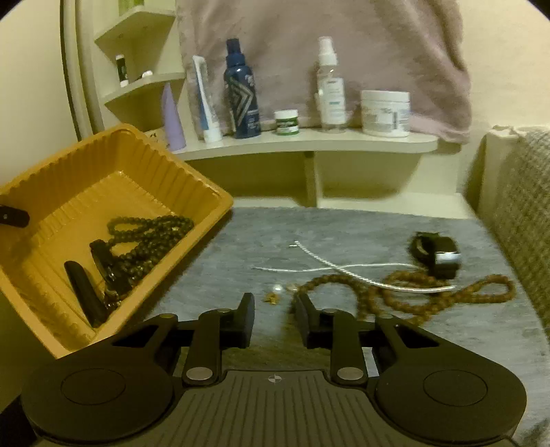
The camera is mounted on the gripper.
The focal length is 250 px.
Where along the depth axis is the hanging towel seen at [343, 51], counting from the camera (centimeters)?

26.9

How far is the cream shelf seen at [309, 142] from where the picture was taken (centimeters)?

28.4

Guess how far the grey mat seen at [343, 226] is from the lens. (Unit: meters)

0.295

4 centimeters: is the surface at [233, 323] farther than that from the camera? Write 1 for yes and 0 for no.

1

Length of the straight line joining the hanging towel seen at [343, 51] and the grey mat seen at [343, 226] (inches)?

9.4

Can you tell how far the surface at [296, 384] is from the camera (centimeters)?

5.4

